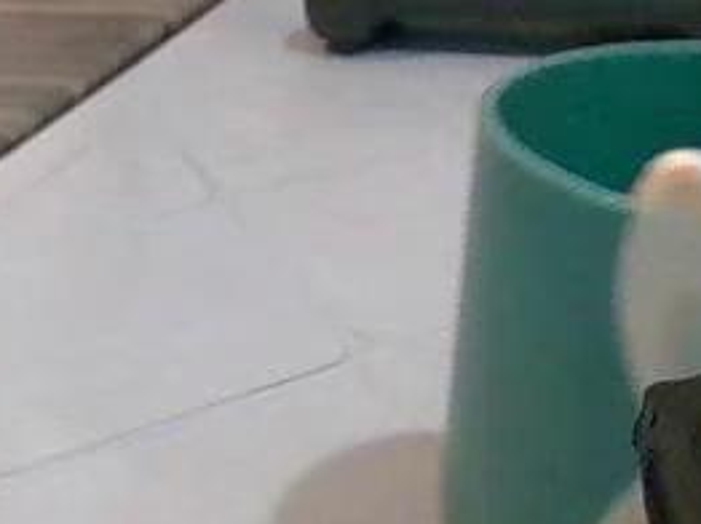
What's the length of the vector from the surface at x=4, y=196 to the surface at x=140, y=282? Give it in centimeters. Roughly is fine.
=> 8 centimeters
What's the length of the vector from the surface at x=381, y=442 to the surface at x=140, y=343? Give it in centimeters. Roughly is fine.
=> 7 centimeters
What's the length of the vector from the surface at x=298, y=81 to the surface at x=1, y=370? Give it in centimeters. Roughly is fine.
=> 24 centimeters
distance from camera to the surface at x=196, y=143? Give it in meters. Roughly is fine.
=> 0.41 meters
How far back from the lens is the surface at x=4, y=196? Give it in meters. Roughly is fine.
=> 0.37 meters
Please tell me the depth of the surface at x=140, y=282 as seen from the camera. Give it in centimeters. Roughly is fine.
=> 31 centimeters
